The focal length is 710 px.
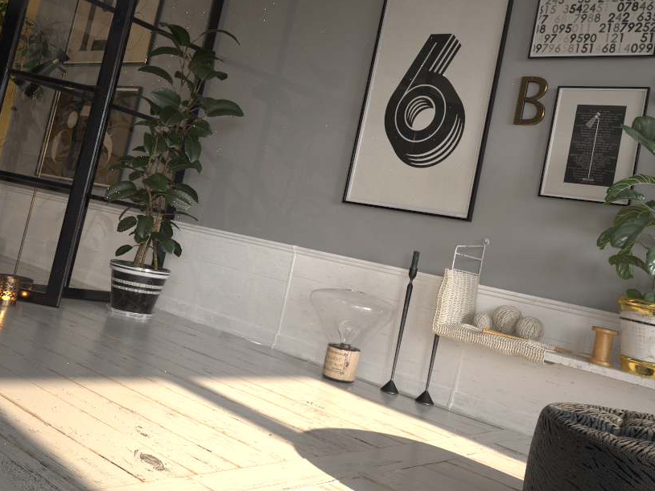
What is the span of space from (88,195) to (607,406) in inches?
125

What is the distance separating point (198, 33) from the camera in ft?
15.9

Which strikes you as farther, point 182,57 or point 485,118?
point 182,57

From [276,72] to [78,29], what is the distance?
121cm

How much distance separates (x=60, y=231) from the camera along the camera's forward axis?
3917 mm

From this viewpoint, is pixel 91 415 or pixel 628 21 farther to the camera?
pixel 628 21

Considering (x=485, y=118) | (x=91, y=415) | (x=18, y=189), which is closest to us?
(x=91, y=415)

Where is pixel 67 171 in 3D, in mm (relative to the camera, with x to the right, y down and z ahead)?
(-1419, -405, 3927)

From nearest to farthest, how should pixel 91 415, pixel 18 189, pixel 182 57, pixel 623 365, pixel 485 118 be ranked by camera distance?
1. pixel 91 415
2. pixel 623 365
3. pixel 485 118
4. pixel 18 189
5. pixel 182 57

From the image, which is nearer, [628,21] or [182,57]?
[628,21]

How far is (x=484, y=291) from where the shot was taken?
3.37m

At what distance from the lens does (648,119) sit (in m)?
2.62

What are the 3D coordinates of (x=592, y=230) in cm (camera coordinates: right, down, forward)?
(116, -6, 309)

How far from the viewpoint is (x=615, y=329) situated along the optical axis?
9.78 ft

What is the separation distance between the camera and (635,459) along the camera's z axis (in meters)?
1.45

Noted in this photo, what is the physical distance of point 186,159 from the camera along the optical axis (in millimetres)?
4194

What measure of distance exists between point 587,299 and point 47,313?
2.65 meters

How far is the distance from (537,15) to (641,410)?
1.86 metres

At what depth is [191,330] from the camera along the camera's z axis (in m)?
4.19

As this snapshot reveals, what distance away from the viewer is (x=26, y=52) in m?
3.90

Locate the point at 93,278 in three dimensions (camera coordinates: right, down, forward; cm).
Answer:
(-147, 21, 456)

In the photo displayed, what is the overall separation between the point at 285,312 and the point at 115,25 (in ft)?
6.16

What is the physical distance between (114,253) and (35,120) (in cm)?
107
